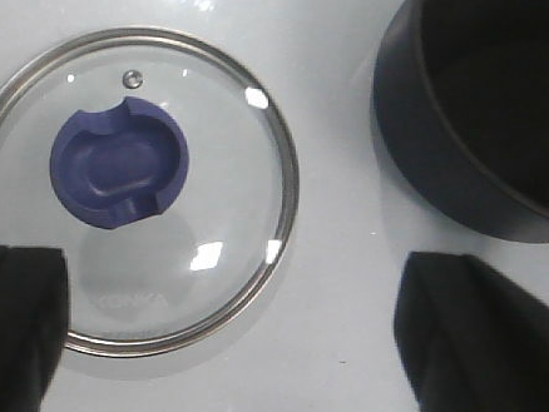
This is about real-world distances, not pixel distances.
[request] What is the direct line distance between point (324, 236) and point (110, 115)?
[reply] About 12.8 centimeters.
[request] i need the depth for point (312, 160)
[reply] Estimated at 33.4 centimeters.
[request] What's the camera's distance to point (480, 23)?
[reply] The depth is 34.9 centimeters.
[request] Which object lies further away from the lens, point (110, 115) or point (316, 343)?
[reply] I'd go with point (316, 343).
